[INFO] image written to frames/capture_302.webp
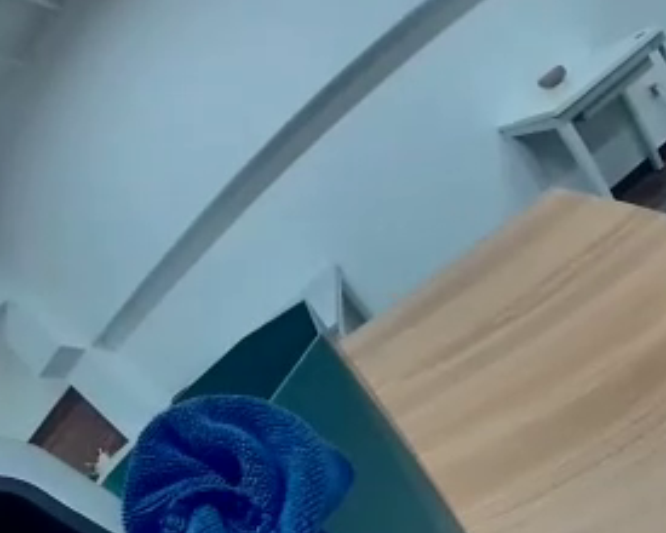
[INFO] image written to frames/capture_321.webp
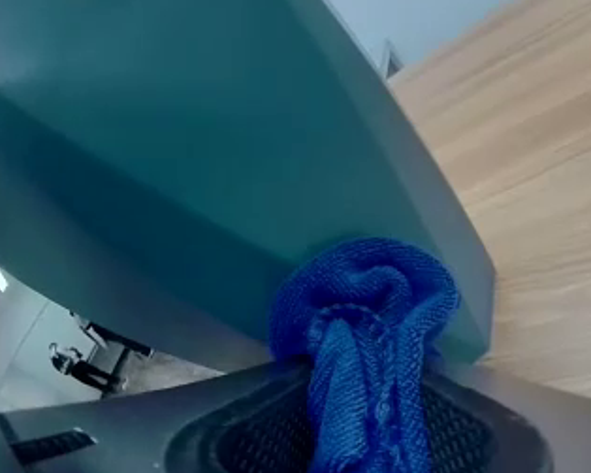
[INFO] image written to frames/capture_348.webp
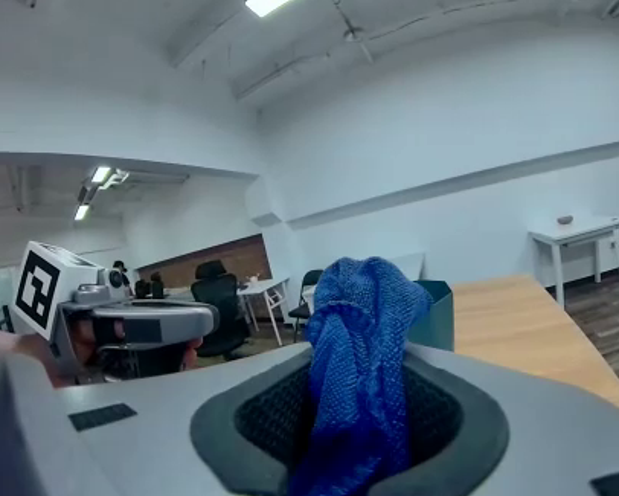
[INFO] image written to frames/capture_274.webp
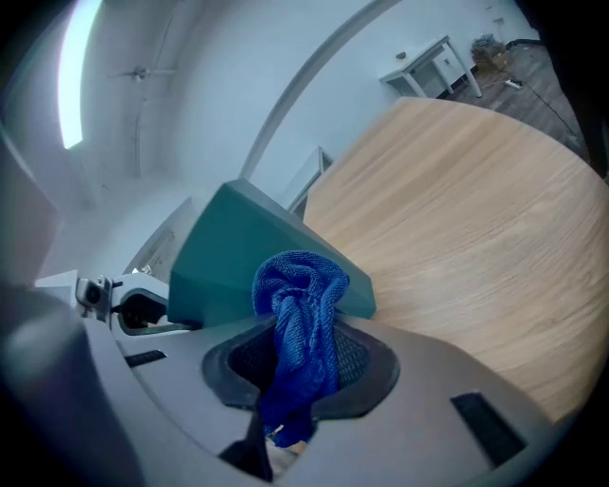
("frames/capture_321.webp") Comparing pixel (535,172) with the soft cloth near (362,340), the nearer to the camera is the soft cloth near (362,340).
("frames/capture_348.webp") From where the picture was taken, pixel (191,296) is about 3.8 metres away.
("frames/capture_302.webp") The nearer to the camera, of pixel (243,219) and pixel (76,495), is pixel (76,495).
